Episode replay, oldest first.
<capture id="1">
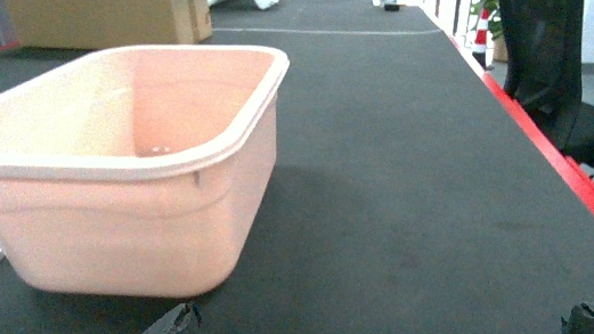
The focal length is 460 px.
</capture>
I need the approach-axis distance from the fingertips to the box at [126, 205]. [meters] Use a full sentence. The forward offset of the box at [126, 205] from the gripper's fingertips along the gripper's pointing direction is 0.200 m.
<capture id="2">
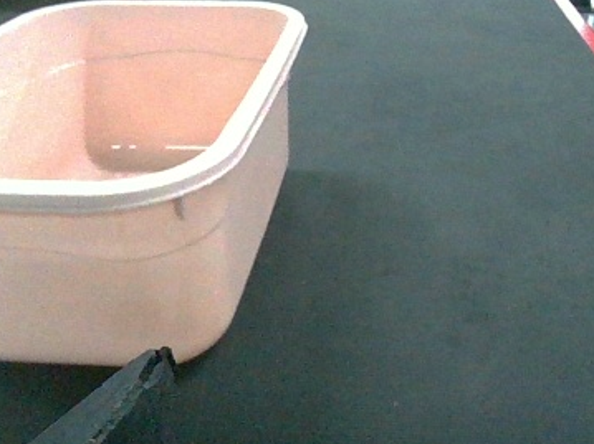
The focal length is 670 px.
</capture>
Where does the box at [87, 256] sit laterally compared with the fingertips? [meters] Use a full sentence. The TCP must translate sideways to align with the box at [87, 256], by 0.158 m left.
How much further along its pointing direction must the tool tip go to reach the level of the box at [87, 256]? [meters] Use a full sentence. Measured along the approach axis, the fingertips are short of the box at [87, 256] by 0.202 m.
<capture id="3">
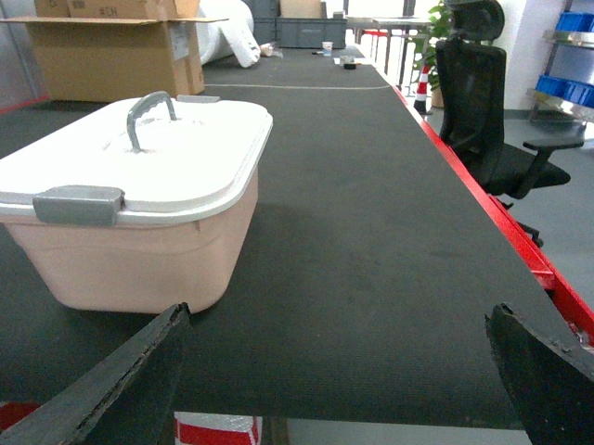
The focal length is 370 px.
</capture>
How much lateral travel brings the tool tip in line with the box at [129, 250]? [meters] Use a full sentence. The TCP must translate sideways to align with the box at [129, 250], by 0.167 m left.
